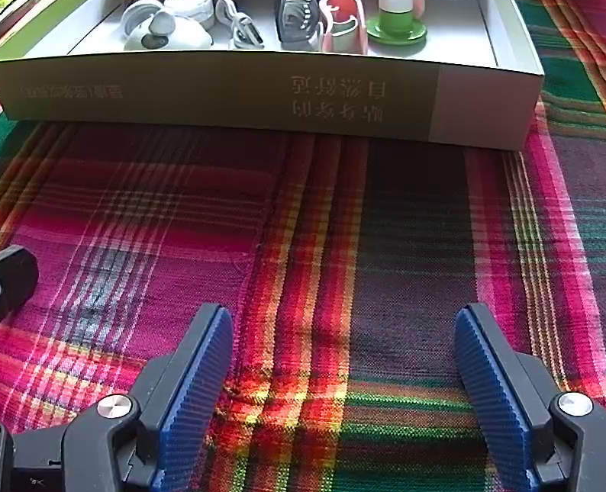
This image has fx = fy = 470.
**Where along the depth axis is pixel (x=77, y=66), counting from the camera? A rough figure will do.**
17 cm

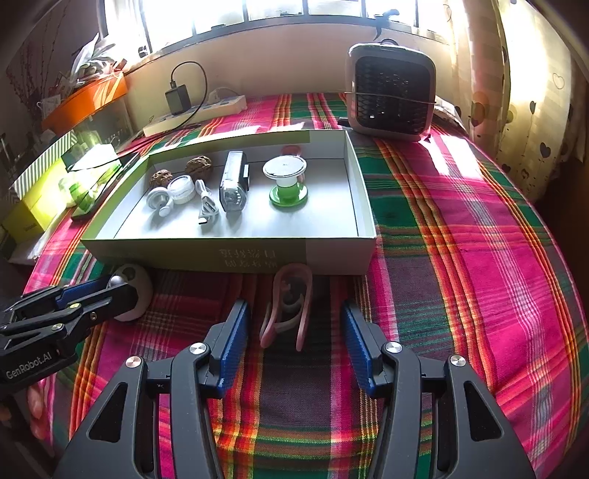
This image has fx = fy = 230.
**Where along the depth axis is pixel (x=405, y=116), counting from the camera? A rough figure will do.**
22 cm

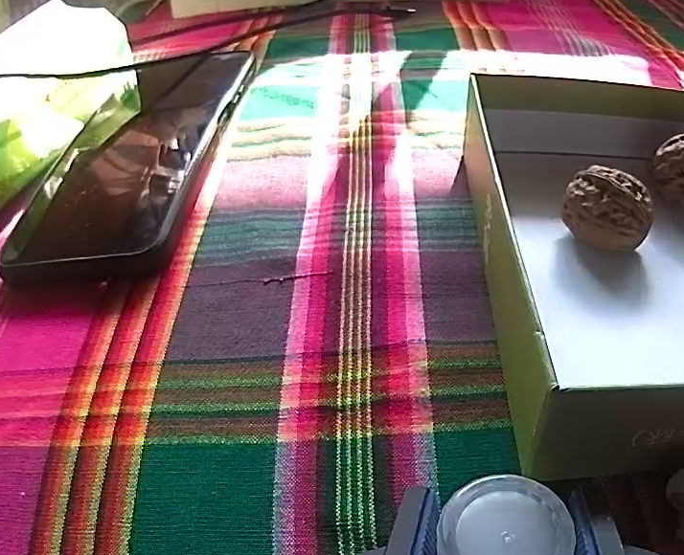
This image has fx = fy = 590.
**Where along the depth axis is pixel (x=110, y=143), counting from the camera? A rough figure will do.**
27 cm

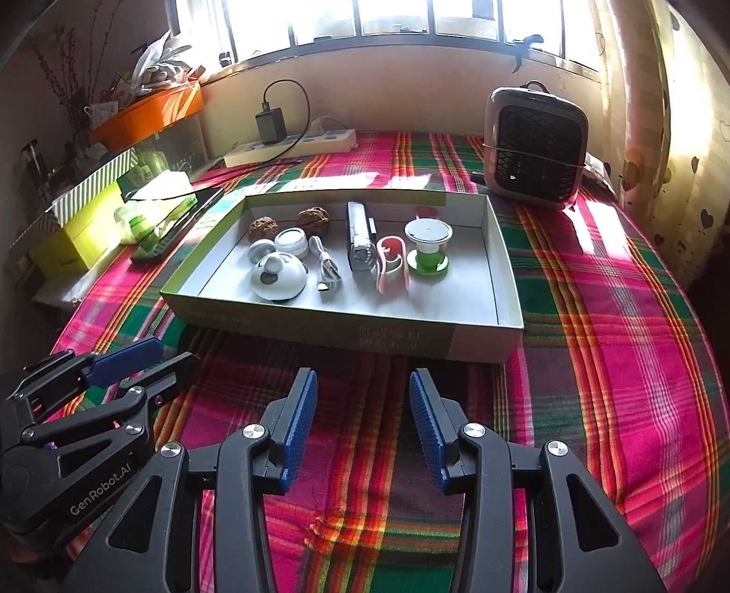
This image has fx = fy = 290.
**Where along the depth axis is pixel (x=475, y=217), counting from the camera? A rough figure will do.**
24 cm

